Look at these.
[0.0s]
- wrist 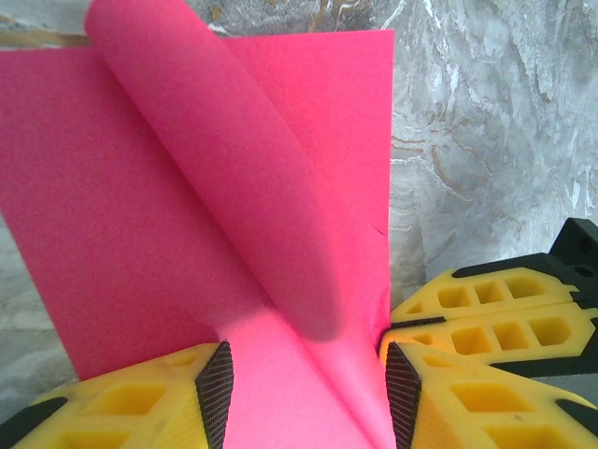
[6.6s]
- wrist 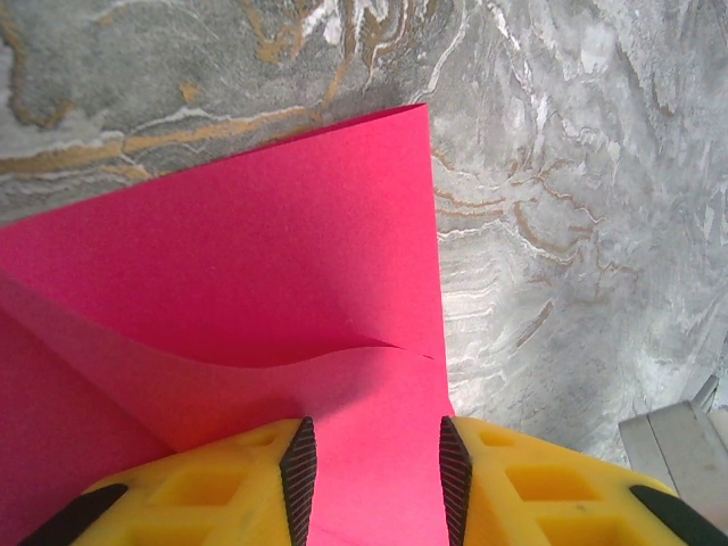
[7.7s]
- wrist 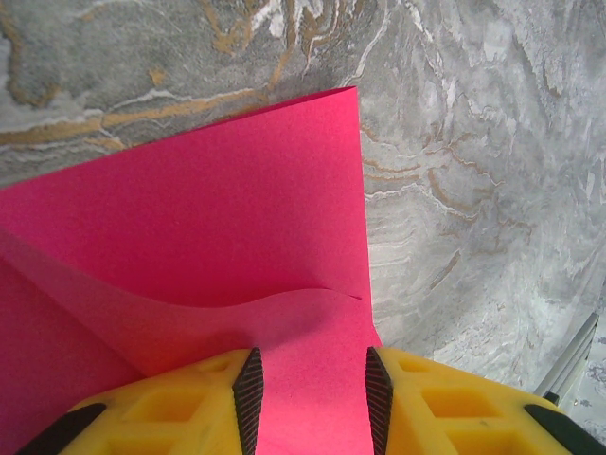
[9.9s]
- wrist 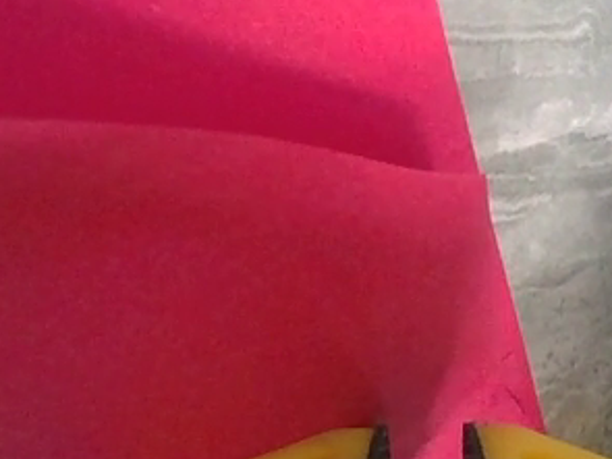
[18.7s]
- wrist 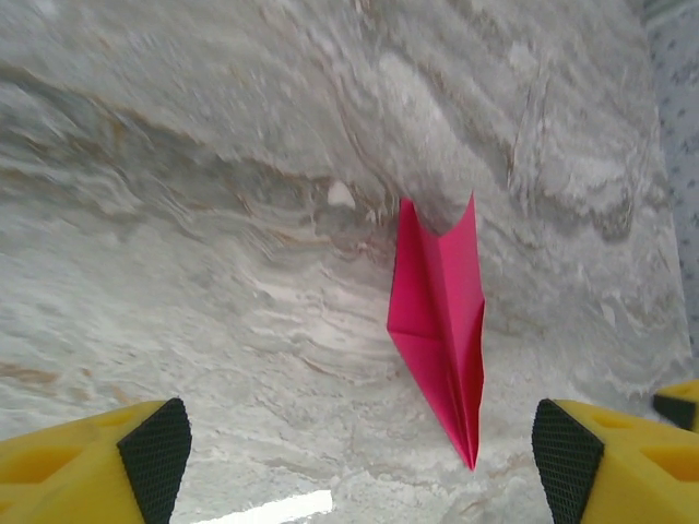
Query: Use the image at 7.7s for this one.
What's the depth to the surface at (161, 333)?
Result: Approximately 0.074 m.
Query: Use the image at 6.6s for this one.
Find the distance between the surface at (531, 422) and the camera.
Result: Approximately 0.177 m.
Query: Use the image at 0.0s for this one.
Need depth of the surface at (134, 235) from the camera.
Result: Approximately 0.070 m.
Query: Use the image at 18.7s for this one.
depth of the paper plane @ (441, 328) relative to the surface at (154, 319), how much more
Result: Approximately 0.095 m.
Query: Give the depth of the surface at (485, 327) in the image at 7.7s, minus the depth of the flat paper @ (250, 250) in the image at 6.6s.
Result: 0.139 m.
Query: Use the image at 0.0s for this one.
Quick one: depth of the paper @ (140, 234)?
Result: Approximately 0.071 m.
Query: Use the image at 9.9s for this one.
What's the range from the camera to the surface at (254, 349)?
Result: Approximately 0.084 m.
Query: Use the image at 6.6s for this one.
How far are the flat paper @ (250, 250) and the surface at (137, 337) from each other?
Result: Approximately 0.021 m.
